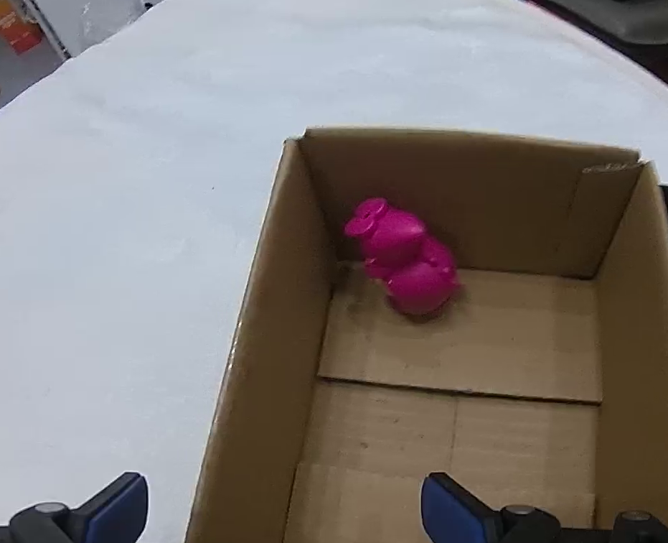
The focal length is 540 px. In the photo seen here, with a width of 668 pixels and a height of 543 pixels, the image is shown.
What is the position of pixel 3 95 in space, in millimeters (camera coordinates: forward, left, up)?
(1515, 1098, 653)

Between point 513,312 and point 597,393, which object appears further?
point 513,312

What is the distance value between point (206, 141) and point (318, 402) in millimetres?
232

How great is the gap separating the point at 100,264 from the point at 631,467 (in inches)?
13.15

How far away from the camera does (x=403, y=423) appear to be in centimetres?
23.7

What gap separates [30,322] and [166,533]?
190 millimetres

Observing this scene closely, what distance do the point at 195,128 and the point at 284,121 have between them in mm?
74

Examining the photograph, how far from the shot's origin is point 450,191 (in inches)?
8.89

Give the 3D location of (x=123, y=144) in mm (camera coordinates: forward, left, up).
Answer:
(416, 173, 111)

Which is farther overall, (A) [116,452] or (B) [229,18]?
(B) [229,18]

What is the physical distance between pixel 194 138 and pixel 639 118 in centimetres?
32.6

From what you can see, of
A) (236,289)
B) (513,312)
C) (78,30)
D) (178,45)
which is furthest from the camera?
(78,30)

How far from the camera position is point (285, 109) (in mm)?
390

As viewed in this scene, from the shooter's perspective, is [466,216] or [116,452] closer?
[466,216]

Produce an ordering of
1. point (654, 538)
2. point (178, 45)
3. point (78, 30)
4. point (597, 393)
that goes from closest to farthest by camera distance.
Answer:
point (654, 538), point (597, 393), point (178, 45), point (78, 30)

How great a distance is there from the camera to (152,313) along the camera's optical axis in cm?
31.0

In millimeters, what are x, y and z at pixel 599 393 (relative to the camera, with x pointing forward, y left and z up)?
(220, -123, -51)

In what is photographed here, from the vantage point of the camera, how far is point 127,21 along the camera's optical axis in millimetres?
1234

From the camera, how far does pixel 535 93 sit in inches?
13.71

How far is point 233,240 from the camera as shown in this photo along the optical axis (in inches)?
12.89

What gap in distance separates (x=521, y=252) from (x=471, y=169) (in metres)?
0.060

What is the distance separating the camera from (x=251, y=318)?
189 millimetres

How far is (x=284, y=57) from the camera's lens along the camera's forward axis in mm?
431
